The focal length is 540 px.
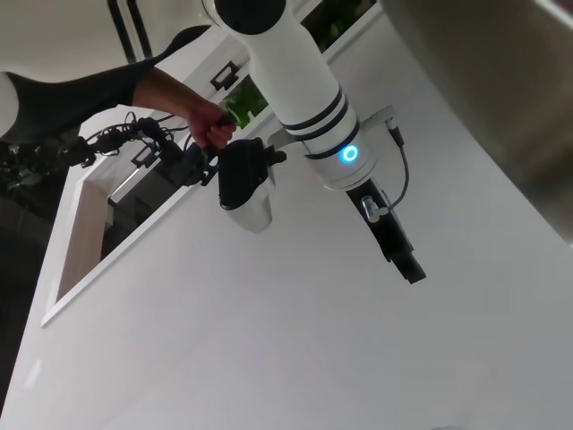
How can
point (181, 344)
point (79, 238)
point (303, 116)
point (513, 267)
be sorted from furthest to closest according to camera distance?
1. point (79, 238)
2. point (181, 344)
3. point (513, 267)
4. point (303, 116)

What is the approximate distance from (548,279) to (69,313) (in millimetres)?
1105

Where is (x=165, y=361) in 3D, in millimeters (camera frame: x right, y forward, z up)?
(-208, 988, -260)

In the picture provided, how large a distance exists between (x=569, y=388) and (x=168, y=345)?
0.682m

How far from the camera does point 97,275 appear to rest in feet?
4.461

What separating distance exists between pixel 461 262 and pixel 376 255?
5.34 inches

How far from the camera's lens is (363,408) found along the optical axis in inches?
26.60

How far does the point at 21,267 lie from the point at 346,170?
263.1 cm

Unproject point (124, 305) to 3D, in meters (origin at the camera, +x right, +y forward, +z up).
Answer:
(-0.340, 1.199, -0.192)

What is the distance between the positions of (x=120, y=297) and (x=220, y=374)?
448 mm

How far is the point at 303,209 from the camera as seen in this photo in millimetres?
981

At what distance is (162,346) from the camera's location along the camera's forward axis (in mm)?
1019

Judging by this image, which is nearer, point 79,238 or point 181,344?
point 181,344

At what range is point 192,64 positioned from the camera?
1.680 metres

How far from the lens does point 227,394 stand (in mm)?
838

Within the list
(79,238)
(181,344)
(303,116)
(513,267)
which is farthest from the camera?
(79,238)

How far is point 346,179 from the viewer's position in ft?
1.636

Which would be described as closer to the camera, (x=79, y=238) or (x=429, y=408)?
(x=429, y=408)

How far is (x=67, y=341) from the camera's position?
126.7 cm

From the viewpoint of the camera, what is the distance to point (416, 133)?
90.1cm

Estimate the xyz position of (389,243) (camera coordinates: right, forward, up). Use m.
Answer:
(0.113, 0.570, -0.027)

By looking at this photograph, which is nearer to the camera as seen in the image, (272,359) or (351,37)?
(272,359)

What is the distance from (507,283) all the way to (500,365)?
0.333ft
